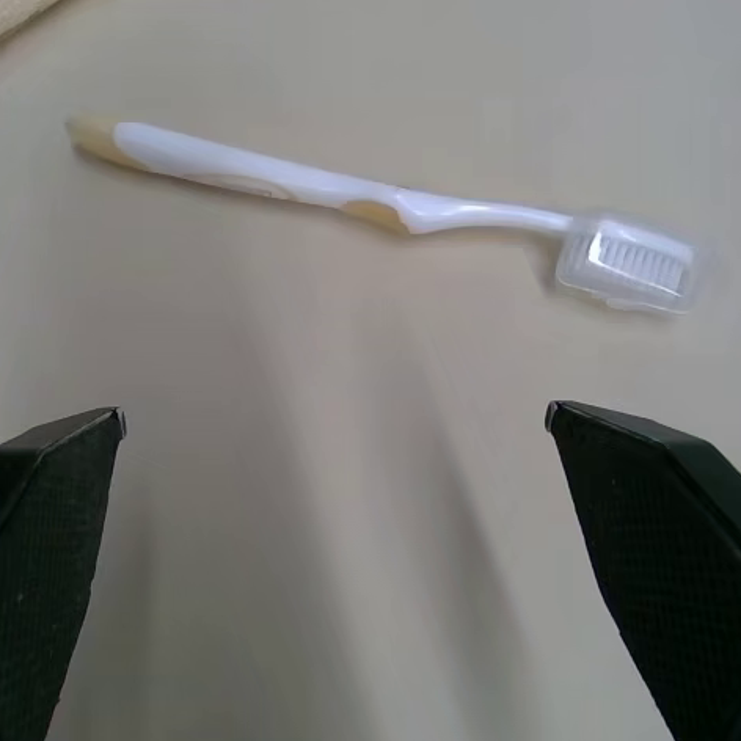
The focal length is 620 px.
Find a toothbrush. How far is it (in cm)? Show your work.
Location: (355, 192)
Endpoints: (133, 122), (696, 285)
Size in pixels = sqrt((696 - 133)**2 + (285 - 122)**2) = 586 px
Physical size ~ 15.9 cm
Depth = focal length * physical size / size in pixels = 620 * 15.9 / 586 = 16.8 cm
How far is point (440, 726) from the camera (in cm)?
13.2
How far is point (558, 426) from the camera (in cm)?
10.2
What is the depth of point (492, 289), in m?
0.168
